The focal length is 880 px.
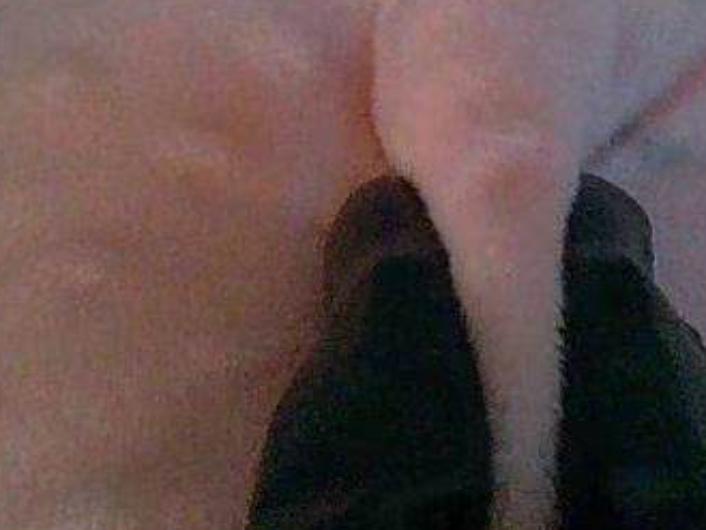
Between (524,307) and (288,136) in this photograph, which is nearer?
(524,307)

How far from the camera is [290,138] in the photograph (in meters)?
0.101

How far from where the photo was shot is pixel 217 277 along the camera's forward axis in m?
0.094

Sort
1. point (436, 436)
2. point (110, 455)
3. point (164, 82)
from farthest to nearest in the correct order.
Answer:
point (164, 82) → point (110, 455) → point (436, 436)

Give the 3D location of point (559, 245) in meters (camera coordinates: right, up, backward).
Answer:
(0.017, 0.002, -0.070)

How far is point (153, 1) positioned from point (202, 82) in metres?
0.015

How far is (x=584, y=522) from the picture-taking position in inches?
2.37

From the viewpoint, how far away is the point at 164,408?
0.085 metres

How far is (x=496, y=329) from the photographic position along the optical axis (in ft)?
0.217

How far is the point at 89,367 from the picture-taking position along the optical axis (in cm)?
8.7

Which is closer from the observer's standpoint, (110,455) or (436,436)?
(436,436)

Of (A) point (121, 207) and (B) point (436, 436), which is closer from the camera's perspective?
(B) point (436, 436)

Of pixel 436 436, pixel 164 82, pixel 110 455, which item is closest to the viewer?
pixel 436 436

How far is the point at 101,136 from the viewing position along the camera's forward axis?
0.102 m

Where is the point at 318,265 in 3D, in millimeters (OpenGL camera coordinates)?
(-3, 0, -93)

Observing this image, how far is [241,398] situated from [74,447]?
1.5 centimetres

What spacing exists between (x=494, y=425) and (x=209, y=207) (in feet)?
0.154

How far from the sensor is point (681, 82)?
0.104 metres

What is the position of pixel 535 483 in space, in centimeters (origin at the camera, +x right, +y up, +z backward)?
(1.3, -1.6, -6.3)

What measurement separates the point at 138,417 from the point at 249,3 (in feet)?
0.178

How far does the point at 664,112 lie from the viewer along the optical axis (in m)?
0.104

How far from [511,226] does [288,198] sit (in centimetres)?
3.5
